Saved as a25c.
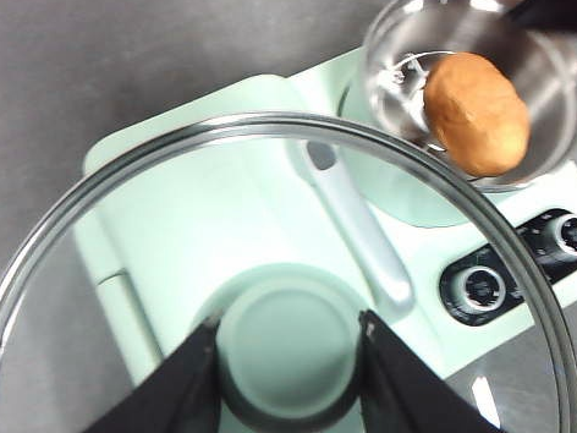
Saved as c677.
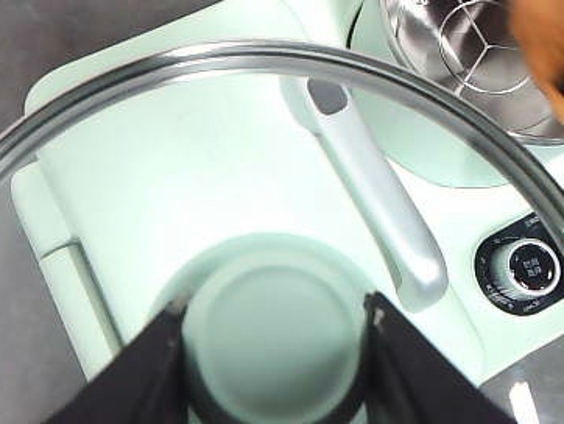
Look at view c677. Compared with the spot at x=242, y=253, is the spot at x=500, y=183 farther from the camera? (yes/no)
yes
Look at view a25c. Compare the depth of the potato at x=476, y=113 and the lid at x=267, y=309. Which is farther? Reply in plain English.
The potato lies farther out.
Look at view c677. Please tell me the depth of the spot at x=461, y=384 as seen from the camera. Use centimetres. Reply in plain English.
Around 9.1 cm.
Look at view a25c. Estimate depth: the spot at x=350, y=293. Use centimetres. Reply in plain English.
Close to 11.2 cm.
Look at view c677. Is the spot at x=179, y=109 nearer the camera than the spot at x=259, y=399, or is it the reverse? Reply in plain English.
Going with the spot at x=259, y=399.
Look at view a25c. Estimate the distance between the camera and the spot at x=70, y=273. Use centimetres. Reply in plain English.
Looks like 44.4 cm.
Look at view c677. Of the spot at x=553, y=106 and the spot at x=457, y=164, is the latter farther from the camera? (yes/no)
yes
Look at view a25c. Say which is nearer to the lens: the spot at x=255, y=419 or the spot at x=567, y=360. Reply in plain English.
The spot at x=255, y=419 sits closer.
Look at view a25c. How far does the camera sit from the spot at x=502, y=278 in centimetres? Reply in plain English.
It's about 40.3 cm away.
